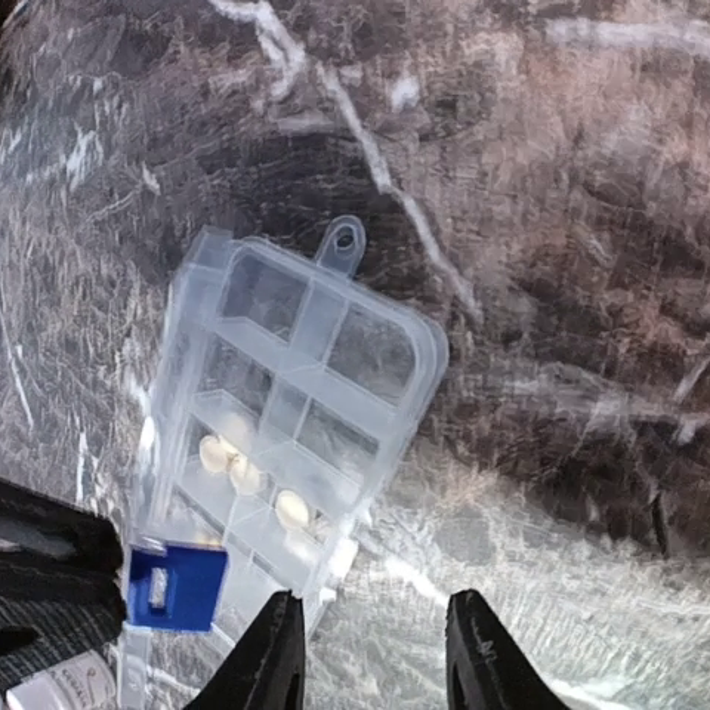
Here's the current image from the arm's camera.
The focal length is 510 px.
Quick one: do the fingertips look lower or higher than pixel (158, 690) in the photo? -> Higher
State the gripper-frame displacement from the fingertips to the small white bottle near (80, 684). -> Left by 16.1cm, down by 16.4cm, forward by 4.5cm
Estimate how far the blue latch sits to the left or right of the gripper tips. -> Left by 4.0cm
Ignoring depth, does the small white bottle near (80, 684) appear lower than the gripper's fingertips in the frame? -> Yes
